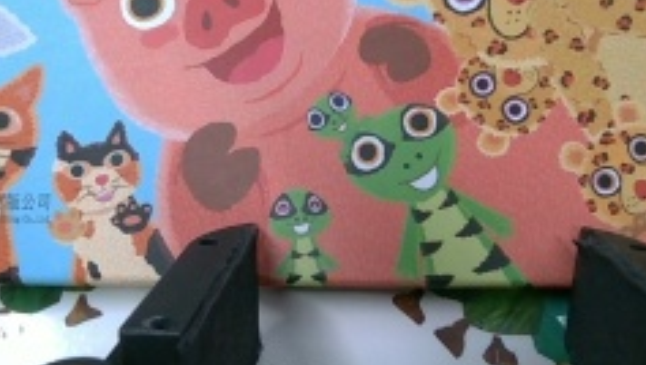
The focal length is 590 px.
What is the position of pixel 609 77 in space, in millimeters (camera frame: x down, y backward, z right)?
(-17, -95, 46)

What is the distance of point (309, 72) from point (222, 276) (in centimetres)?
3.8

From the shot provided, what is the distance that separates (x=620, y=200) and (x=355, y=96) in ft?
0.149

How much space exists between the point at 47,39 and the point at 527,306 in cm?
9.3

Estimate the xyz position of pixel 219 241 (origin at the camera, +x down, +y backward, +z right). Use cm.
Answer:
(0.9, -8.8, -1.5)

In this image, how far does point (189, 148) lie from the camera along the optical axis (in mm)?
98

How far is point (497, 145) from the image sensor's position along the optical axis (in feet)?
0.310

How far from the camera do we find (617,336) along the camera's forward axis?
7.6 cm

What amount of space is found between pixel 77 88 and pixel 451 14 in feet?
0.205

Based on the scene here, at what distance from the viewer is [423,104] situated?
0.096 meters

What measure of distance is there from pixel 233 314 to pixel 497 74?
0.184 ft

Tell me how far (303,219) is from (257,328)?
0.021 m

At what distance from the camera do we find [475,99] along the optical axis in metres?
0.096

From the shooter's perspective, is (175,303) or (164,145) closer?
(175,303)

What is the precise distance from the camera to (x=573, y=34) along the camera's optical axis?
96 mm

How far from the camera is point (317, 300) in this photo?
0.103m

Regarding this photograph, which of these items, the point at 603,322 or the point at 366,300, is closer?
the point at 603,322

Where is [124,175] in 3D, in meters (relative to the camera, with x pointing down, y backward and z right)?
(-0.001, -0.098, -0.032)

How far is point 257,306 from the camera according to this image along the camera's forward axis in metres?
0.093

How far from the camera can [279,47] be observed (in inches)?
3.92
